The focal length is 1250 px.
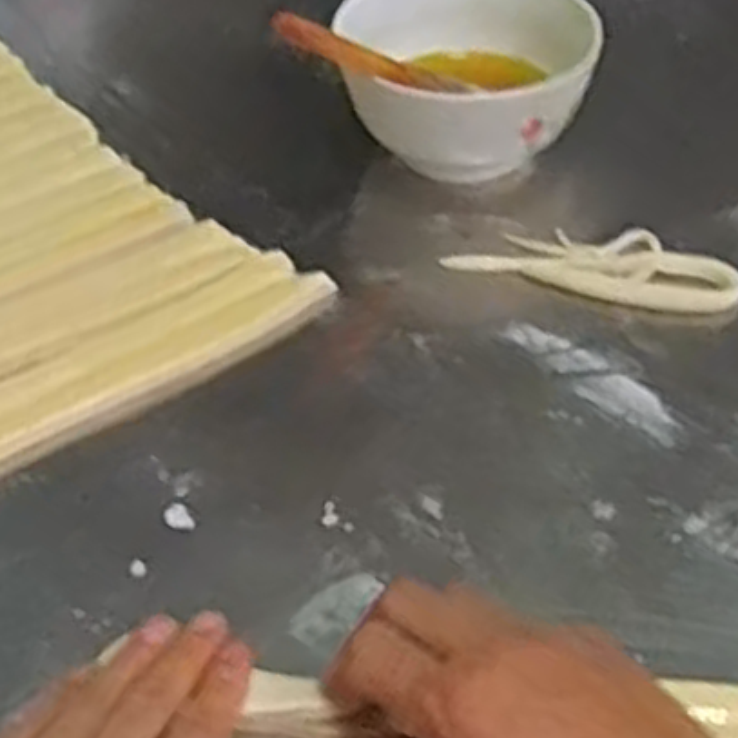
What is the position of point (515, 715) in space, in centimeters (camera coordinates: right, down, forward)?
(4.7, 11.1, 39.4)

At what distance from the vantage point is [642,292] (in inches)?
26.13

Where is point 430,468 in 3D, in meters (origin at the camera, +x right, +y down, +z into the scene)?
(0.029, 0.047, 0.584)

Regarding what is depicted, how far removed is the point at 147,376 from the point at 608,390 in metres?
0.232

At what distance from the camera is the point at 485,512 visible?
563 mm

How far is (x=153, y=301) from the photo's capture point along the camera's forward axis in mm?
673

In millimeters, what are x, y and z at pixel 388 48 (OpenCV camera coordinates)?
(12, -190, 750)

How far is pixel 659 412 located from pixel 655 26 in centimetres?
41.8

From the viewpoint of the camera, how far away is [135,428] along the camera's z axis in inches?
23.98

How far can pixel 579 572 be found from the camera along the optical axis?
536 millimetres

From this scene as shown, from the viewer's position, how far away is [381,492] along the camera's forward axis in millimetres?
573

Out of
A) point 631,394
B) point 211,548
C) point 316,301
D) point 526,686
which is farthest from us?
point 316,301

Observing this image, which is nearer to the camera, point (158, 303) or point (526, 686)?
point (526, 686)

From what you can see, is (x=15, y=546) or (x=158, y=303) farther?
(x=158, y=303)

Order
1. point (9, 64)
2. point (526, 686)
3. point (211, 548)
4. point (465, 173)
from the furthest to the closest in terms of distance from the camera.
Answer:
1. point (9, 64)
2. point (465, 173)
3. point (211, 548)
4. point (526, 686)

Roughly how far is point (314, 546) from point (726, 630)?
0.592 feet

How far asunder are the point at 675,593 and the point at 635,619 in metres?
0.023

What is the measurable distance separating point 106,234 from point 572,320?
0.266 meters

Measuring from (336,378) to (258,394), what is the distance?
0.040 meters

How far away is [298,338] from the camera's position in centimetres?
65.4

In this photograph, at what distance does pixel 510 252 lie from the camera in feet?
2.283

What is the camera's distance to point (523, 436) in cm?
59.7

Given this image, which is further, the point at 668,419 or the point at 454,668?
the point at 668,419
